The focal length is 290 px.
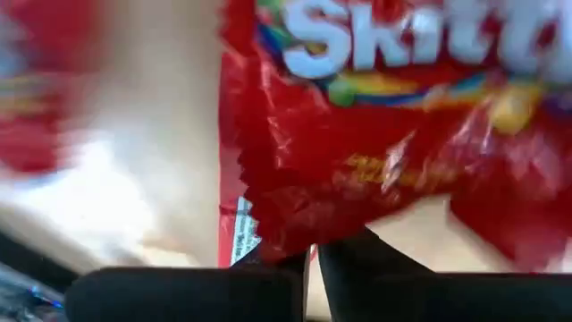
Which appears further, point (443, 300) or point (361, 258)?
point (361, 258)

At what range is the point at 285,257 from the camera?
6.5 centimetres

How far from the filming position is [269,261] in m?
0.063

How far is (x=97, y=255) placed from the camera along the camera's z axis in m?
0.181

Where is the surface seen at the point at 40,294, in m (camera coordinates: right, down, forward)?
(-0.210, 0.110, 0.242)

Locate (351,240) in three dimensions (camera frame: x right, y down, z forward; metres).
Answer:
(0.016, 0.019, 0.072)

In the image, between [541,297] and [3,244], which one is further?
[3,244]

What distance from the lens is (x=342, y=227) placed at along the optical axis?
0.082 m

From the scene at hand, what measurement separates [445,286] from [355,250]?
36mm

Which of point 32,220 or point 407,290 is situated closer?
point 407,290

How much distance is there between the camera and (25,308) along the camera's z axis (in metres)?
0.241

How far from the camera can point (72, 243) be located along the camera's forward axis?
171mm

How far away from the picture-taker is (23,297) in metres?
0.235

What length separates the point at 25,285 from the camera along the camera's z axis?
9.11 inches

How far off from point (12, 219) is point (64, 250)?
41mm

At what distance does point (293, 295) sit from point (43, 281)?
0.295 metres
